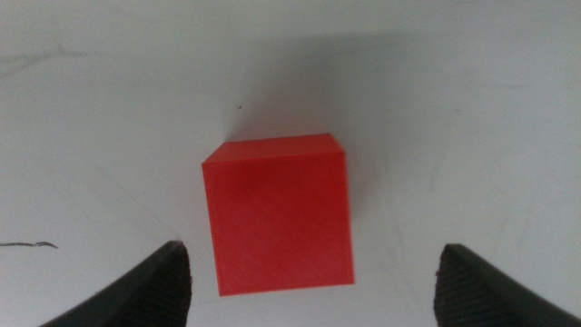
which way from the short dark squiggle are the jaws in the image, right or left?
right

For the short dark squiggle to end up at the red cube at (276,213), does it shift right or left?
right

